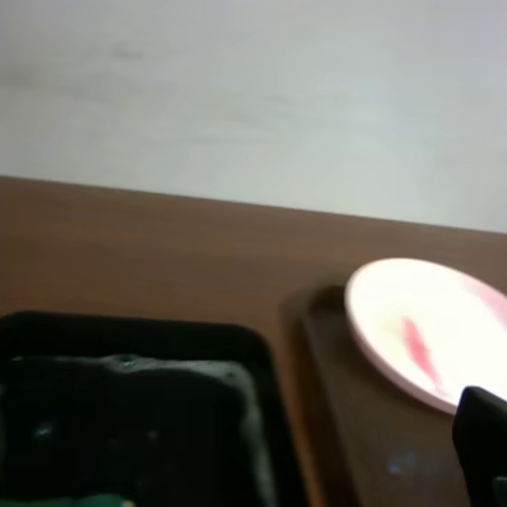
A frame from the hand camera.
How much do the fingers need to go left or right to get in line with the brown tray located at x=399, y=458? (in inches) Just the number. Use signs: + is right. +4.4
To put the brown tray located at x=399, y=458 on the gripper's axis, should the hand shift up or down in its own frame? down
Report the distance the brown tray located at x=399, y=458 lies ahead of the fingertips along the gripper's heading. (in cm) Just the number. 14.5
